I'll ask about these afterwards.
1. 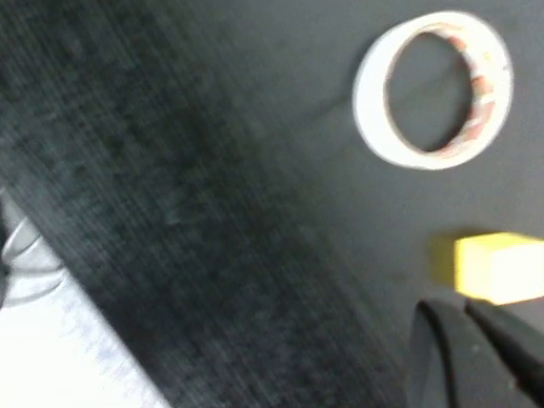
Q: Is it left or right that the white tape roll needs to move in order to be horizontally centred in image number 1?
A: Left
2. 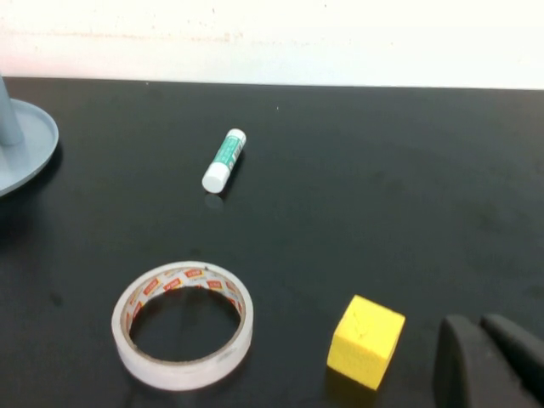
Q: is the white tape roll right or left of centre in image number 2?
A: Left
